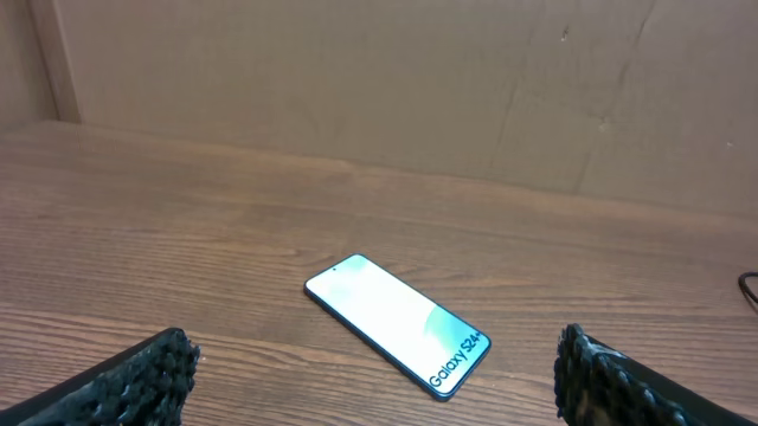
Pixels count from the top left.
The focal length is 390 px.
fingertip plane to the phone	170 mm
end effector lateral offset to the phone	right 26 mm
